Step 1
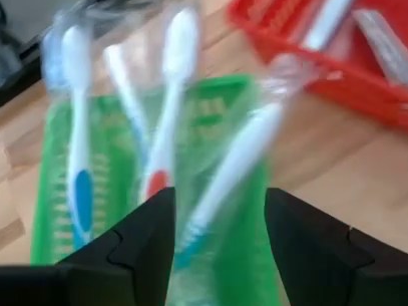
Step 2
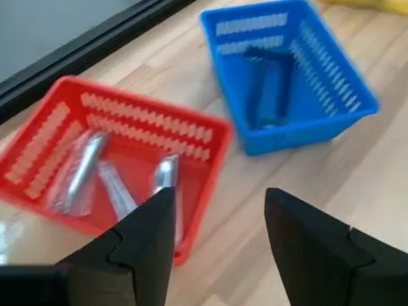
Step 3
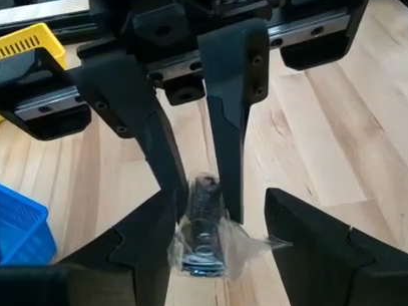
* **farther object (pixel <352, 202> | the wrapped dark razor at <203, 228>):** pixel <352, 202>
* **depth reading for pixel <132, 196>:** 31 cm
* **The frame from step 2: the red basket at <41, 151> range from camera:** 26 cm
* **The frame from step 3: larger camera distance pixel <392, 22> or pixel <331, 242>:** pixel <392, 22>
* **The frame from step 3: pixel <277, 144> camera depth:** 34 cm
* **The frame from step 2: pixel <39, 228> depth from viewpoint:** 26 cm
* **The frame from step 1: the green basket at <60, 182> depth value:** 16 cm
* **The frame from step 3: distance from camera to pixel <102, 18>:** 14 cm
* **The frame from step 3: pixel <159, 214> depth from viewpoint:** 8 cm
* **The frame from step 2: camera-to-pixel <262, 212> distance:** 27 cm
